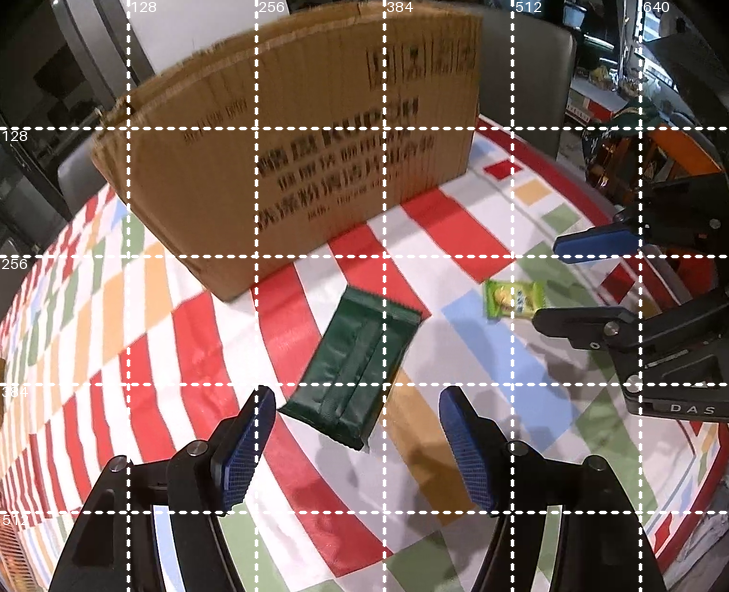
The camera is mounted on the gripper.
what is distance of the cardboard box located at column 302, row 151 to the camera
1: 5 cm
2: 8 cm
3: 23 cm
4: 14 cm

4

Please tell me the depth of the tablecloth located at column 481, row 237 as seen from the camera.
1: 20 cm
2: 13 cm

1

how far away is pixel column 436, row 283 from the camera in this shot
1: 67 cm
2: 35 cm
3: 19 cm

3

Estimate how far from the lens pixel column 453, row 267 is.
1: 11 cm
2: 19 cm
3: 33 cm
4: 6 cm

2

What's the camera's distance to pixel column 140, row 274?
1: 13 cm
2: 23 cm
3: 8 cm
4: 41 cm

2

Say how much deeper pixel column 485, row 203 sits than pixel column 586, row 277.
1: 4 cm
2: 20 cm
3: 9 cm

1

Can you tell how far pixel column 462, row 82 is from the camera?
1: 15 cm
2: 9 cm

1

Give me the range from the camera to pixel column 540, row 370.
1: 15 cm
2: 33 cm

1

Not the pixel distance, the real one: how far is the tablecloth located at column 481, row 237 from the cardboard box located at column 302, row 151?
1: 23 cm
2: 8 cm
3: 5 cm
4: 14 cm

4

